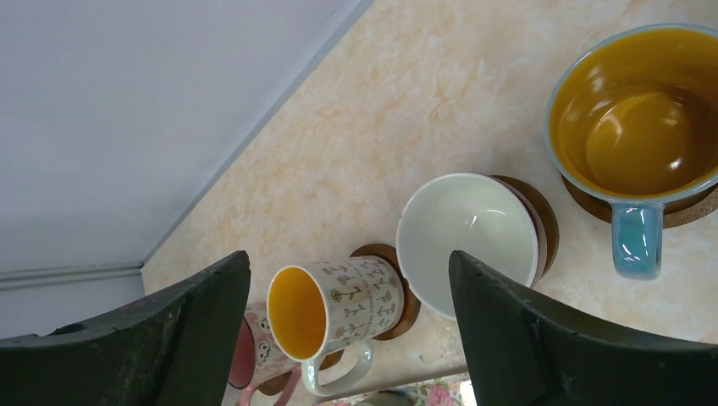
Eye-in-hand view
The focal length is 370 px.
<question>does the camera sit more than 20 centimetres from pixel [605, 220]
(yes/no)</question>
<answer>Yes</answer>
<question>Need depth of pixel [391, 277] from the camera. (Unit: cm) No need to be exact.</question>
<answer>Maybe 39 centimetres.</answer>
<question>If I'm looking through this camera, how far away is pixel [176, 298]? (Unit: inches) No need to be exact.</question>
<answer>About 4 inches.</answer>
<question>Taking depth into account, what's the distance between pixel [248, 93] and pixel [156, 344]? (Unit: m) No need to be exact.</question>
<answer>That's roughly 0.54 metres.</answer>
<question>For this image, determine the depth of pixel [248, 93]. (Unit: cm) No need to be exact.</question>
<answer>It's about 56 centimetres away.</answer>
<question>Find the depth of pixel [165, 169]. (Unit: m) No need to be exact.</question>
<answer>0.66 metres.</answer>
